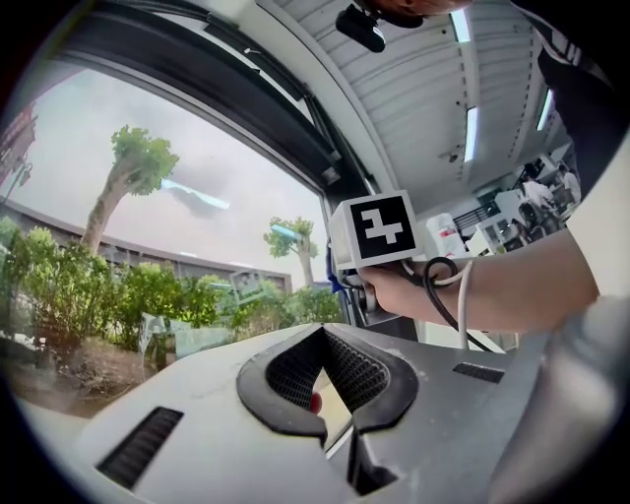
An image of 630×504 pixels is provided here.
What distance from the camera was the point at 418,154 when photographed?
2.328 metres

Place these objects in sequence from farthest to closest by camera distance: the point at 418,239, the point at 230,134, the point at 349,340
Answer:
the point at 230,134 → the point at 418,239 → the point at 349,340

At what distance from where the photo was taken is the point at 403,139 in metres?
2.046

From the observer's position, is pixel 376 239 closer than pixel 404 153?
Yes

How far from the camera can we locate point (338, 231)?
0.155 metres

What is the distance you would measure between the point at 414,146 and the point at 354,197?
3.058 m

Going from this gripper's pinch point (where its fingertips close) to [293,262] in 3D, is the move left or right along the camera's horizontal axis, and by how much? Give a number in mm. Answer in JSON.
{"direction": "left", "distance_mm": 60}

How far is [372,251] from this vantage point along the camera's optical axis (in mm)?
123

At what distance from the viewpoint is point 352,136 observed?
1744 millimetres

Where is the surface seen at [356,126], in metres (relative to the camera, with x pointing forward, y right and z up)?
(1.621, 0.469, 1.672)

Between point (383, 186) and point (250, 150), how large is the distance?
9.479 feet

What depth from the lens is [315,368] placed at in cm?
9.2

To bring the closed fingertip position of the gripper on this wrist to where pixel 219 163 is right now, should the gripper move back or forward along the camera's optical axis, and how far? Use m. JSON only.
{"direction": "forward", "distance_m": 0.095}

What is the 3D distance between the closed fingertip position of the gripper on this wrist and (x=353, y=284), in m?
0.087

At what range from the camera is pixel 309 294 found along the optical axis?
0.276 m

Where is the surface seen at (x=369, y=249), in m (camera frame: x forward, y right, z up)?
(0.123, 0.041, 0.001)

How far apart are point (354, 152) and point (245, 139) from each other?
223.1cm

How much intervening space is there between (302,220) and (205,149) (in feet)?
0.797

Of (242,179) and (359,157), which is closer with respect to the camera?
(242,179)

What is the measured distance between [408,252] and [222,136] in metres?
0.369

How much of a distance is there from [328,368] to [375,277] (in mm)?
99

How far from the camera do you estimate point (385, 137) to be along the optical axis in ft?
6.579

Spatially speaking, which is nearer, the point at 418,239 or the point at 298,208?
the point at 418,239

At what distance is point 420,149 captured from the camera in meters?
2.228

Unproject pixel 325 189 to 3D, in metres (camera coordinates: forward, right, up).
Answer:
(0.437, 0.011, 0.190)

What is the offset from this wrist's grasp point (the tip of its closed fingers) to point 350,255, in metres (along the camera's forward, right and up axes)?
(0.021, 0.018, 0.049)

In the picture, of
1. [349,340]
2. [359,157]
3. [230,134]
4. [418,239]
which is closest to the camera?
[349,340]
